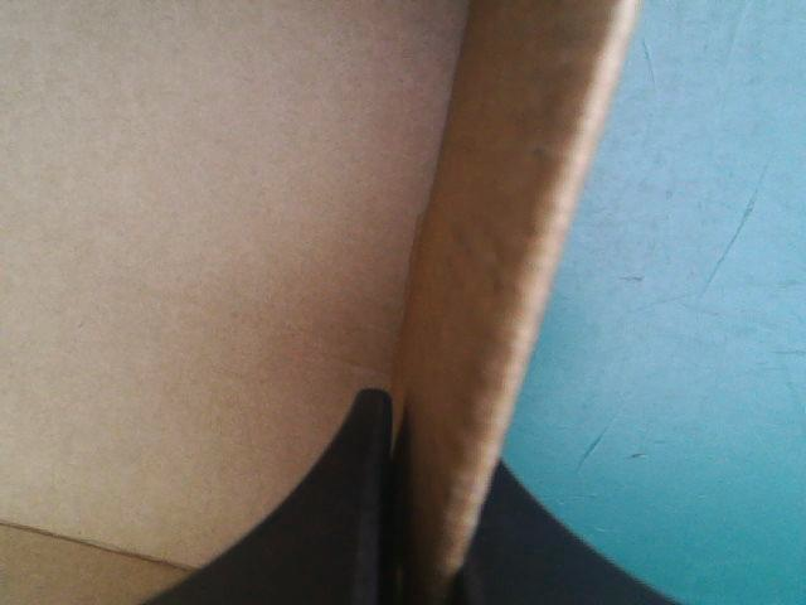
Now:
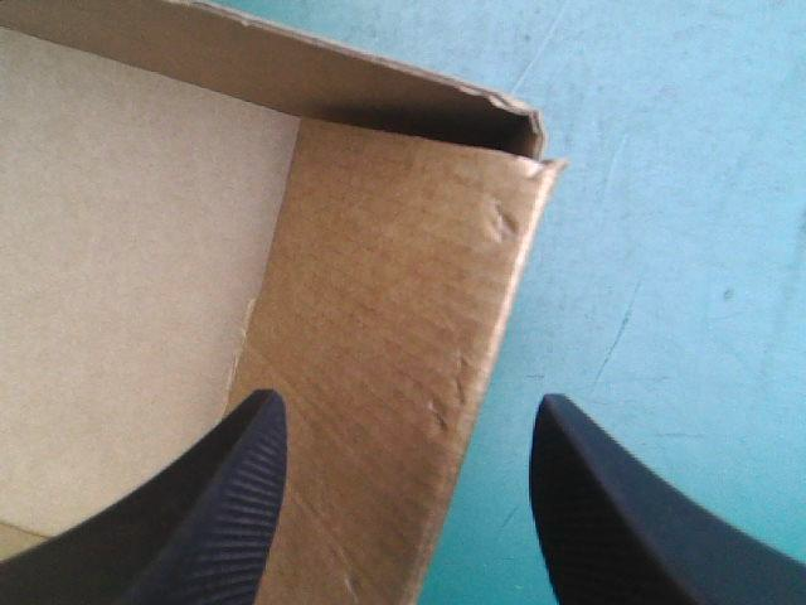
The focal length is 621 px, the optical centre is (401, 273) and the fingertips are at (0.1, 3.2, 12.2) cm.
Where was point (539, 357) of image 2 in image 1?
[638, 255]
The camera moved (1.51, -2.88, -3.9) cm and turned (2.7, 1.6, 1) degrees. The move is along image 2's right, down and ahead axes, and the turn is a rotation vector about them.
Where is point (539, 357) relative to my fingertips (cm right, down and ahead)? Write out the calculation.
Same point in image 1: (638, 255)
Lens distortion: small
Corrected for the turn = (638, 255) rotated by (-2.7, -1.6, -1) degrees = (618, 280)
Shift in x = 618 − 539 = 79 px
Pixels from centre = 618 − 401 = 217 px
Depth = (focal length × move right − pixels from centre × move ahead) ÷ shift = (621 × 1.51 − 217 × (-3.9)) ÷ 79 = (937.71 − (-846.3)) ÷ 79 = 1784.01 ÷ 79 = 22.6 cm
Right of the camera = (x − centre x) × depth ÷ focal length = (539 − 401) × 22.6 ÷ 621 = 5.0 cm
Down from the camera = (y − centre y) × depth ÷ focal length = (357 − 273) × 22.6 ÷ 621 = 3.1 cm
From the fingertips = (right, down, depth) − fingertips = (5.0, 3.1, 22.6) − (0.1, 3.2, 12.2) = (4.9, -0.1, 10.4) cm
If I closed now, would that point be between the fingertips? no
